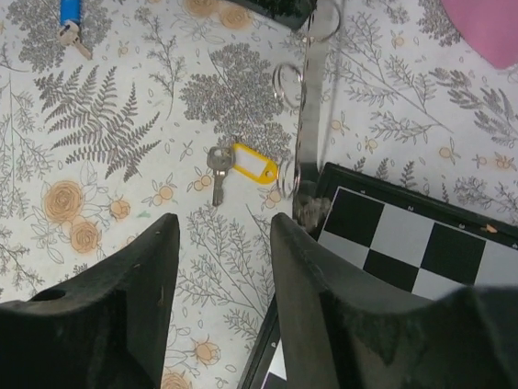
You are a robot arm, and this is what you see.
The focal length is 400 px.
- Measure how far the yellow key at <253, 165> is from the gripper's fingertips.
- 0.193m.
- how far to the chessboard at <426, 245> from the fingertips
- 0.197m.
